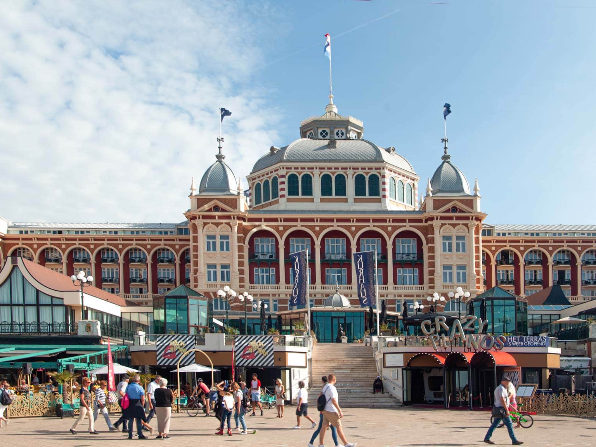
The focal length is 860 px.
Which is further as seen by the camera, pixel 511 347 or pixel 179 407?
pixel 511 347

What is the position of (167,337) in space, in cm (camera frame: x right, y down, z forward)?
(-738, 643, 4886)

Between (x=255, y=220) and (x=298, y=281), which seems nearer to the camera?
(x=298, y=281)

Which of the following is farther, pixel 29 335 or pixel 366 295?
pixel 366 295

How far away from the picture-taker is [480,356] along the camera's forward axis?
132 ft

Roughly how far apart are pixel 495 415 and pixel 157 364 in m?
29.0

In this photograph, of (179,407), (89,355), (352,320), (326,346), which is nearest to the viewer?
(179,407)

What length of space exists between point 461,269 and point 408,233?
572cm

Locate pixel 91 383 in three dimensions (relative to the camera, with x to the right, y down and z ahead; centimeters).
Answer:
(-763, 591, 3209)

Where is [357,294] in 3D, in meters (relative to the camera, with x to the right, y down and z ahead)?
(4.75, 5.67, 68.37)

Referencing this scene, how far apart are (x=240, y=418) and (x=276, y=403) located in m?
11.3

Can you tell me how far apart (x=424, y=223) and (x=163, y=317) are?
26.5 meters

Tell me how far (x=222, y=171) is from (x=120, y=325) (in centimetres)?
1897

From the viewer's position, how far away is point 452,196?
244 feet

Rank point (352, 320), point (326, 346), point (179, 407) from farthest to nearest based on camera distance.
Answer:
point (352, 320) → point (326, 346) → point (179, 407)

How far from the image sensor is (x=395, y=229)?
75.4 m

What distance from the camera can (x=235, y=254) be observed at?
7332 cm

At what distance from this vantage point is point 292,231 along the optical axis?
7558 cm

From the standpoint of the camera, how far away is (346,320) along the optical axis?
66.3m

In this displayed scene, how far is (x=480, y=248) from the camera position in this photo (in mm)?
74501

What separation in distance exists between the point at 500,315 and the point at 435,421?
92.9 feet

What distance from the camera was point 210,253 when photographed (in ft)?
240

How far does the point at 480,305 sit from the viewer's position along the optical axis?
60.2 meters
